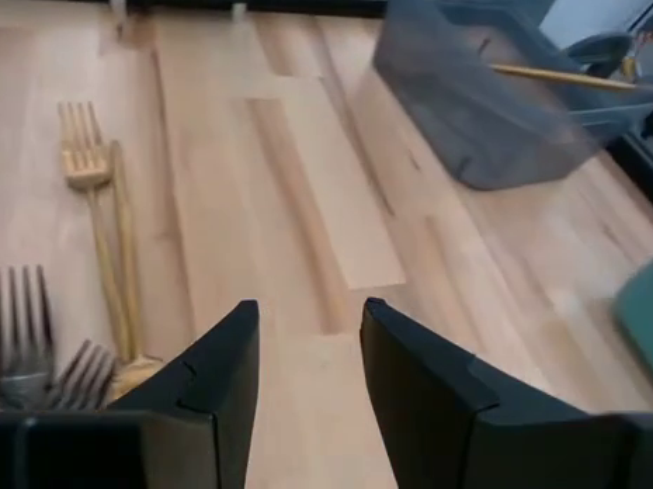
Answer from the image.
If you read the image row by row starting at the top edge, which of the dark fork seen at (24,356) or the gold fork seen at (86,158) comes up first? the gold fork
If you cut the photo in half but wanted to keep the dark fork seen at (24,356), which half would you keep, right or left? left
